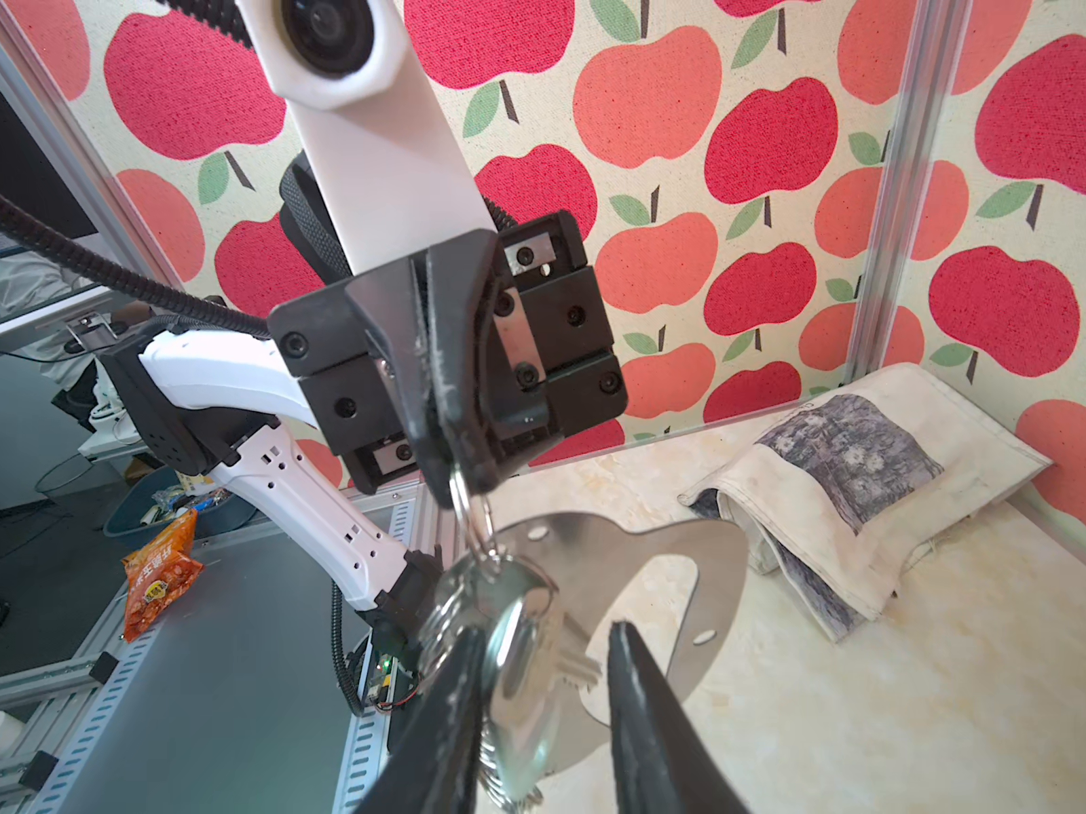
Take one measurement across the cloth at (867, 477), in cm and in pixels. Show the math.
Physical span ≈ 34.6 cm
Opposite edges: (761, 572), (960, 395)
Span in pixels = √((960 − 761)² + (572 − 395)²) = 266 px
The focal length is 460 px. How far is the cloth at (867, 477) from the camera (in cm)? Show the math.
Depth = focal length × physical span / span in pixels = 460 × 34.6 / 266 = 59.8 cm
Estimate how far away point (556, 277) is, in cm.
14.4
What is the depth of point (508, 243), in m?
0.145
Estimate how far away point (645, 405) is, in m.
0.817
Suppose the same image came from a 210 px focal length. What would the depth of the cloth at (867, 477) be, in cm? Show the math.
Depth = focal length × physical span / span in pixels = 210 × 34.6 / 266 = 27.3 cm
